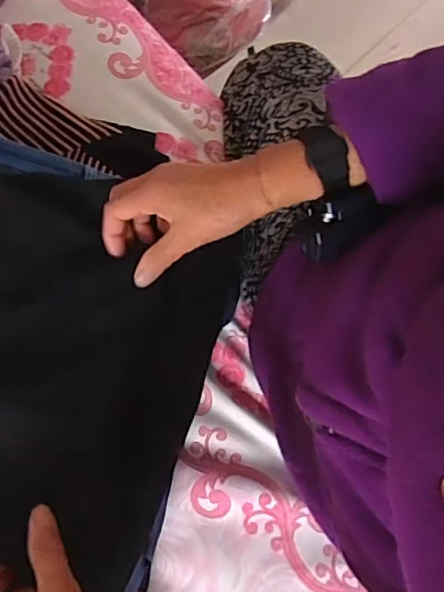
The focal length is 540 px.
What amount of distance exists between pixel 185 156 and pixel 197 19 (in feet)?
1.237

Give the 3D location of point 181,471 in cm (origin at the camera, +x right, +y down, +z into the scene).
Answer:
(-4.3, 16.1, 54.0)

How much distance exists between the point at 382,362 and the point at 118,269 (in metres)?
0.214

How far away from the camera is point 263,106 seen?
1.911 ft

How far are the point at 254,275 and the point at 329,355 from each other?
0.164m

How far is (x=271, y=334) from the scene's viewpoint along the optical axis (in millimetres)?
477

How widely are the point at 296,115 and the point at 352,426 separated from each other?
33.3 centimetres

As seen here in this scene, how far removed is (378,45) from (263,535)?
138.0 cm

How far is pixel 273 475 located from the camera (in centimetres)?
55.3

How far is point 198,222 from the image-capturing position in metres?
0.399

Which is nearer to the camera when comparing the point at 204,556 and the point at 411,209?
the point at 411,209

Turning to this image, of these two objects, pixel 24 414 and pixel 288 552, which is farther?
pixel 288 552

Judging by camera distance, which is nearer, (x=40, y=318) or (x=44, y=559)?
(x=44, y=559)

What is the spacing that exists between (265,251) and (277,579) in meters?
0.291

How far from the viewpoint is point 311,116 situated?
0.548 metres

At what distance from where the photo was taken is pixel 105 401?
42.5 cm

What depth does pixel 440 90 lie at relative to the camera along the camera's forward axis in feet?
1.163

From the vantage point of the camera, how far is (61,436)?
0.407 meters

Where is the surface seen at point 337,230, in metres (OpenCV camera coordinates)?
(0.078, -0.049, 0.396)

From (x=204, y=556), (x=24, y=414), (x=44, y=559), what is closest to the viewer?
(x=44, y=559)

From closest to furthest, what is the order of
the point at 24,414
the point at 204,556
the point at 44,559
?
the point at 44,559 → the point at 24,414 → the point at 204,556

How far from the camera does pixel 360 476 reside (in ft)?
1.170

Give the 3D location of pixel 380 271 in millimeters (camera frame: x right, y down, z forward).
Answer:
(99, -19, 372)
